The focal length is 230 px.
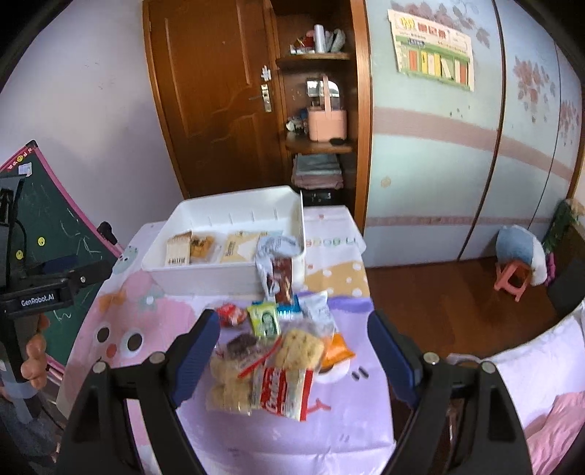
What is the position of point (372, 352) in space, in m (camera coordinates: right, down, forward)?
(0.117, 0.148, 0.293)

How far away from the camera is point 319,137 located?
0.92 meters

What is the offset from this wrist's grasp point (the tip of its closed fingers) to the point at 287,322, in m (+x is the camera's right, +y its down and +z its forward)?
(-0.010, 0.072, 0.201)

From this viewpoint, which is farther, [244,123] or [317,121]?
[244,123]

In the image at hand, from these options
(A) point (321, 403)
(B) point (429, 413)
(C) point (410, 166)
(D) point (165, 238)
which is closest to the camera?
(B) point (429, 413)

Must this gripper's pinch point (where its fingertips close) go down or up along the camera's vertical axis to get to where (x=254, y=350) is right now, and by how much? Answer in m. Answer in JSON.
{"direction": "down", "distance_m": 0.099}

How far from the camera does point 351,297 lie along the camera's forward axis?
0.37 m

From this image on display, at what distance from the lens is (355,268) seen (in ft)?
1.37

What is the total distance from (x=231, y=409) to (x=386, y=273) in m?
1.20

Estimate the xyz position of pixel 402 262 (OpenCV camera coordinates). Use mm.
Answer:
(654, 62, 1234)

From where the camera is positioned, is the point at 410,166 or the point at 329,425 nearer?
the point at 329,425

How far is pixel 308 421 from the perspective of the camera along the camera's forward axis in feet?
0.75

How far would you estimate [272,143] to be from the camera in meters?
1.39

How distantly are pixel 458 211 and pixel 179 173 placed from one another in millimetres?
1916

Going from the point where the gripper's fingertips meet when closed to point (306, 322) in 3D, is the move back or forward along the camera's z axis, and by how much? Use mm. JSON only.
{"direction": "forward", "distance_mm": 189}

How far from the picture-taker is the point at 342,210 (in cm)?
57.0

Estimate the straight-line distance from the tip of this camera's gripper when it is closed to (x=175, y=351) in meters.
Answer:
0.07

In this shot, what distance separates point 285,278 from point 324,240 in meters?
0.19

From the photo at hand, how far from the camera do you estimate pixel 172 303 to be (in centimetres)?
39.1

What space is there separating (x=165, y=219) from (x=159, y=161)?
1.393 ft

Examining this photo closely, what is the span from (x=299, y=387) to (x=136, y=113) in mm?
1609

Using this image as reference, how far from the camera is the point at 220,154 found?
1435 mm

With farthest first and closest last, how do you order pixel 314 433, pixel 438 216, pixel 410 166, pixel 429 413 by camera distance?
pixel 438 216 > pixel 410 166 > pixel 314 433 > pixel 429 413

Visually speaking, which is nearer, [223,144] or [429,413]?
[429,413]

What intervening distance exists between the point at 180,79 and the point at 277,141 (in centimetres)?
85.1

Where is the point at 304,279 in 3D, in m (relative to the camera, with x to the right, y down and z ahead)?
(0.020, 0.051, 0.408)

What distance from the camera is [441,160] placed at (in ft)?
2.60
